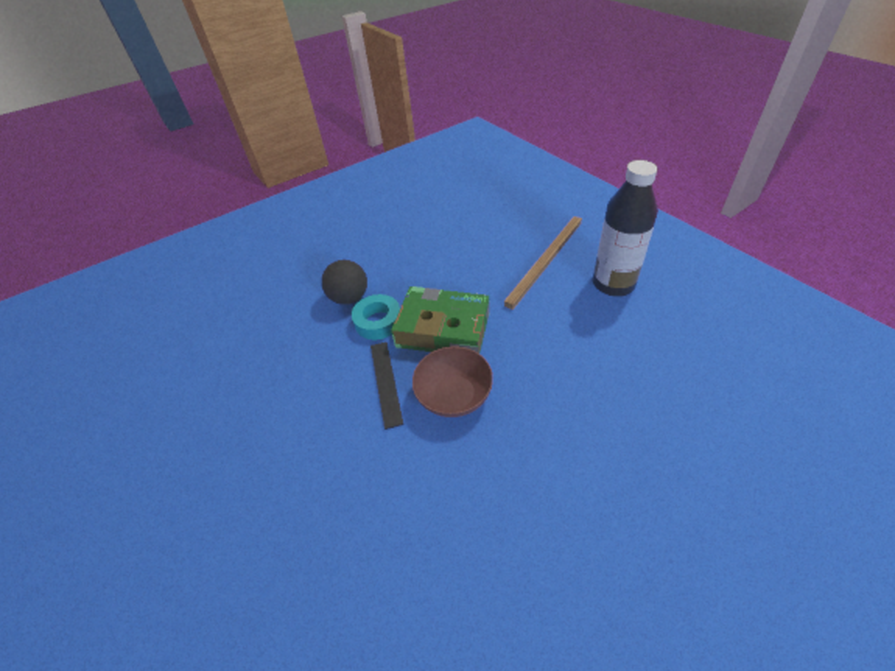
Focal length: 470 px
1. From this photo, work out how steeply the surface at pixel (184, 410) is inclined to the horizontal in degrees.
0°
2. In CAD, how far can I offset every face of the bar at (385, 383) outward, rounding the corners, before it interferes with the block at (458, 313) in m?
0.008 meters
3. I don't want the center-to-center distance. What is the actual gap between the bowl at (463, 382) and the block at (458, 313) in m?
0.009 meters
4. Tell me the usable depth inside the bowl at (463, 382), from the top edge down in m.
0.026 meters
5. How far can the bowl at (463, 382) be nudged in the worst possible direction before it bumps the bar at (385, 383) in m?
0.024 meters
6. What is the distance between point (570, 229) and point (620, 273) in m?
0.137 meters
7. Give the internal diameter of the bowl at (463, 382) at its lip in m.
0.081 meters
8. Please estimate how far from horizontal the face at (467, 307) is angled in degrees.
0°
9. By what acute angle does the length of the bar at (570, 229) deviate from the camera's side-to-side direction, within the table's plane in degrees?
55°
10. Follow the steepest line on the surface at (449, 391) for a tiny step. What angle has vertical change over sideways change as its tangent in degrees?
0°
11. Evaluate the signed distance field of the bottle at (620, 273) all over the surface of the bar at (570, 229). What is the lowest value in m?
0.060 meters
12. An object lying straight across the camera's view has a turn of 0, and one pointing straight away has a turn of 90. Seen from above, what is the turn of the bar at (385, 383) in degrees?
76°
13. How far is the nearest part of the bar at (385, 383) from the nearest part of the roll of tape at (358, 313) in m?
0.009 meters
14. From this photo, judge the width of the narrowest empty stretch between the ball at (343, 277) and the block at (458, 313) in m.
0.057 meters
